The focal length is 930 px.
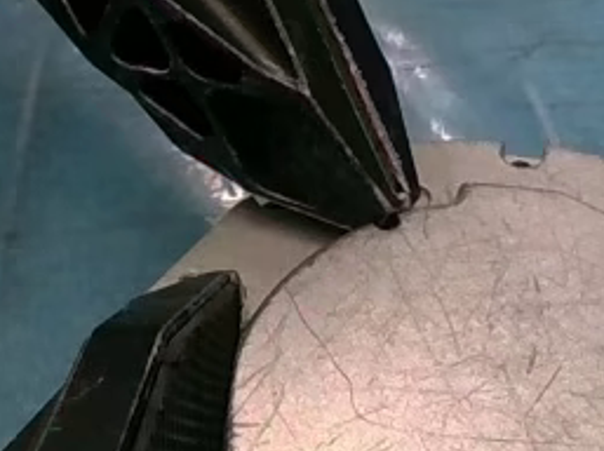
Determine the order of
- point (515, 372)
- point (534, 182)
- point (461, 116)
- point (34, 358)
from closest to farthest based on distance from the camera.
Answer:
point (515, 372)
point (534, 182)
point (34, 358)
point (461, 116)

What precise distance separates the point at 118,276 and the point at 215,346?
6.5 centimetres

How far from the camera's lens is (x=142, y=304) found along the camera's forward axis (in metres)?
0.091

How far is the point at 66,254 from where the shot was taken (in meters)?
0.155

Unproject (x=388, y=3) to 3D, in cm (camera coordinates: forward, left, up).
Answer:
(19.6, -1.9, 4.7)

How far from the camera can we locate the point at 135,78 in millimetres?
110

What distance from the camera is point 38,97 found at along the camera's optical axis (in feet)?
0.595

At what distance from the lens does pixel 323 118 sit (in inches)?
3.92

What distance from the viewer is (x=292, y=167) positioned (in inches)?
4.19

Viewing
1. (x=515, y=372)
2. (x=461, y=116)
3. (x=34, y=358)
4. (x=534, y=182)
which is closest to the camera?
(x=515, y=372)

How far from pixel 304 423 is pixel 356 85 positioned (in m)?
0.038

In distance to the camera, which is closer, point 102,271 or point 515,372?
point 515,372

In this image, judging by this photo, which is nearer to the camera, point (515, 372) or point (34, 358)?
point (515, 372)

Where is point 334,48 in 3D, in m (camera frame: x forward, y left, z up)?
(0.103, -0.004, 0.020)

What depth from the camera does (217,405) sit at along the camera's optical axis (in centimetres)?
8.8

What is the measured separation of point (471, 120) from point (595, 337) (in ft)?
0.285

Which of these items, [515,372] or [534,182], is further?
[534,182]

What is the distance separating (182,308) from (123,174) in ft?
0.269

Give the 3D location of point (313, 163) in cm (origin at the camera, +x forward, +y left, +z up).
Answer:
(10.4, -0.1, 0.7)

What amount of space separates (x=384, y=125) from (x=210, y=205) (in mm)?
62

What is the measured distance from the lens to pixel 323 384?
88mm

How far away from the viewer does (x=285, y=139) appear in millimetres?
104

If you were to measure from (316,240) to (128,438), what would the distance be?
0.141 ft
